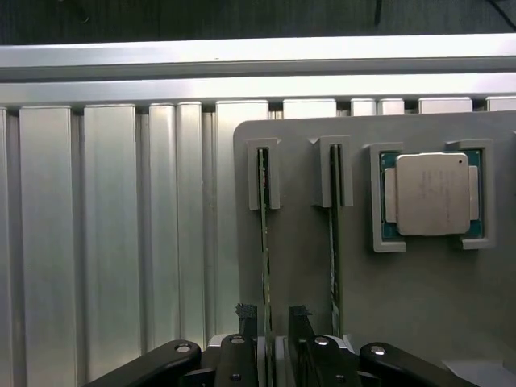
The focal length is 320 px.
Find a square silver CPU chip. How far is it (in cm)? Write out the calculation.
Pixel: (432, 181)
Edges: (430, 153), (430, 235)
Span in pixels = 235 - 153 = 82 px
Real span ≈ 4.3 cm
Depth = focal length · real span / span in pixels = 320 · 4.3 / 82 = 16.8 cm
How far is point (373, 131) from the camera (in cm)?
17.9
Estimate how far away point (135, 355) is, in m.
0.190
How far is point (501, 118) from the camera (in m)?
0.178
